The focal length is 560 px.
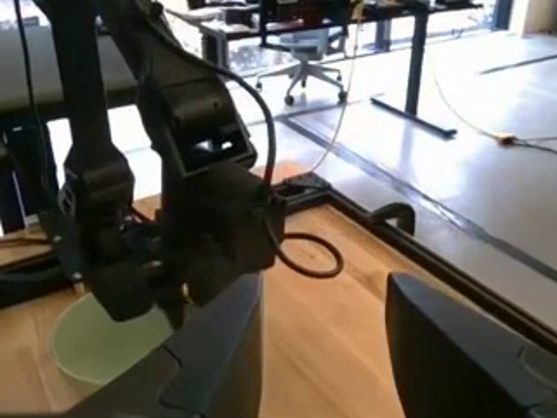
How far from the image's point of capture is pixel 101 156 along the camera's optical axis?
0.612 m

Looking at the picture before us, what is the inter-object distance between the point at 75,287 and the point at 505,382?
2.475 ft

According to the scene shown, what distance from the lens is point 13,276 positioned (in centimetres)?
72.6

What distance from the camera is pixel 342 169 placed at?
3.098 m

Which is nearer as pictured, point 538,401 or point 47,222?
point 538,401

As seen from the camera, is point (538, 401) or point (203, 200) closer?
point (538, 401)

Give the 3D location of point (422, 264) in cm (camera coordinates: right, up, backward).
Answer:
(20.2, -7.8, -79.3)

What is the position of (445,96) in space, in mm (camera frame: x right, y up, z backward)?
(1206, 816, -4062)

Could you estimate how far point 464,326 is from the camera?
0.081m

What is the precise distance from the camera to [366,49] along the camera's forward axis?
15.192ft

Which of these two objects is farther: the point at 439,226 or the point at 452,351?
the point at 439,226

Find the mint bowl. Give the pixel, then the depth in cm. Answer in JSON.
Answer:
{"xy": [103, 342], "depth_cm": 60.7}

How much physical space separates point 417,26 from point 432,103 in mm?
721

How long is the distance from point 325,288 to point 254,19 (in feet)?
6.790

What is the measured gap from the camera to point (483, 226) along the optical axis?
2.578 metres

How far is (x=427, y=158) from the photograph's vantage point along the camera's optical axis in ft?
10.534

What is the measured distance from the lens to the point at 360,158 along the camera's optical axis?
3.212 m

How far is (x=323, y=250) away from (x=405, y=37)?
4.262 metres
